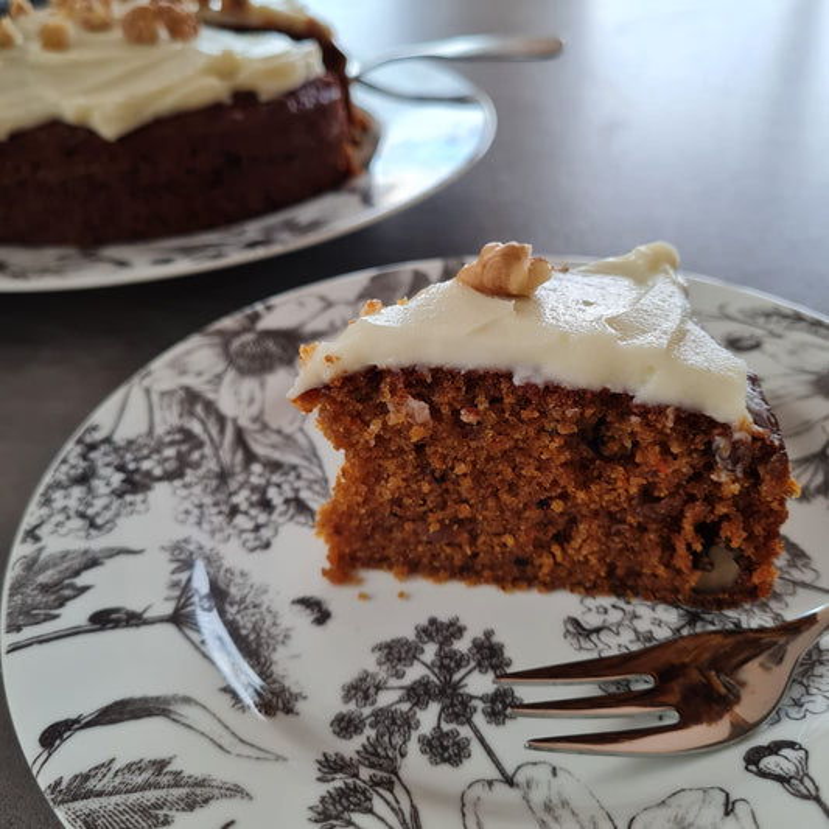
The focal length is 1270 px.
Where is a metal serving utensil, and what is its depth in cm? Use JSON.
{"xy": [454, 53], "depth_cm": 44.3}
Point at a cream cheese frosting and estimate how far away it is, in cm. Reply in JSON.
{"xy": [556, 336], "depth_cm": 24.6}
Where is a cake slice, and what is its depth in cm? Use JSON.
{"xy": [551, 434], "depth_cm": 25.6}
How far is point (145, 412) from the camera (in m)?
0.295
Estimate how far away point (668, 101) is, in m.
0.494
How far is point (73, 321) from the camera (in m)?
0.351
